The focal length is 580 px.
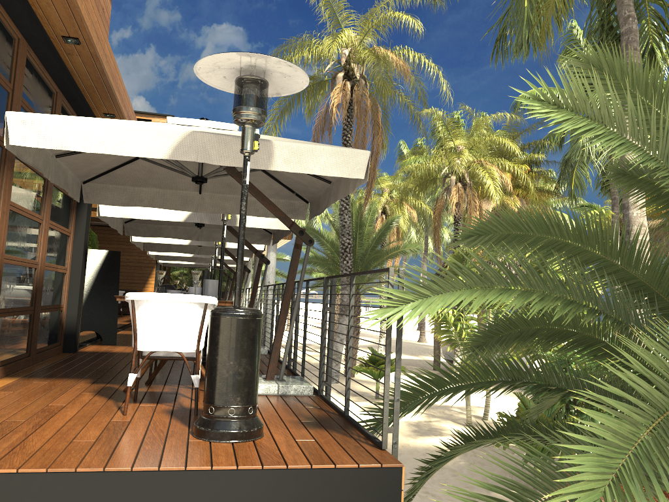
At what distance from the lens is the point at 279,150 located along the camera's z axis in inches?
158

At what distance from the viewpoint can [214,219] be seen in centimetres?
720

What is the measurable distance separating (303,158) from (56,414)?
90.1 inches

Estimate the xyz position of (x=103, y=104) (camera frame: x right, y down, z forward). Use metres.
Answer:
(-2.75, -1.61, 6.89)

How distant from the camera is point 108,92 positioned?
6460mm

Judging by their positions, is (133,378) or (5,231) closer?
(133,378)

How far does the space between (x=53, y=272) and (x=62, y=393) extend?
2518 mm

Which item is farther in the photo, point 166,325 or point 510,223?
point 510,223

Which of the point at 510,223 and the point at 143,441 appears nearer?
the point at 143,441

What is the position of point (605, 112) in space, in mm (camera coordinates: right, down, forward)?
(1288, -608, 2756)

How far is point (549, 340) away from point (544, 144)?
80.8 feet

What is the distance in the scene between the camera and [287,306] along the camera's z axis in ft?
16.7

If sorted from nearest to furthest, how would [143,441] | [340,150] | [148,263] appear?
[143,441] → [340,150] → [148,263]

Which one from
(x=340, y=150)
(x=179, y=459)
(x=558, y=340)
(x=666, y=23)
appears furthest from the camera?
(x=666, y=23)

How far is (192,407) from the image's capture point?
160 inches

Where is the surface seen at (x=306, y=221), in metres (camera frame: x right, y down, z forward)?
(-2.40, -1.58, 48.95)

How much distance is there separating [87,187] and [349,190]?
2.95 metres

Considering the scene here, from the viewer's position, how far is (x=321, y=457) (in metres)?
2.93

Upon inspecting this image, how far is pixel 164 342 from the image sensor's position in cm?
381

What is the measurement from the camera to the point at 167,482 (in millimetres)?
2638

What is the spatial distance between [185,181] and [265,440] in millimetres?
3441

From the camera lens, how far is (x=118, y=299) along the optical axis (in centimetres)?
432

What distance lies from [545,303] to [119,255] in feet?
24.1
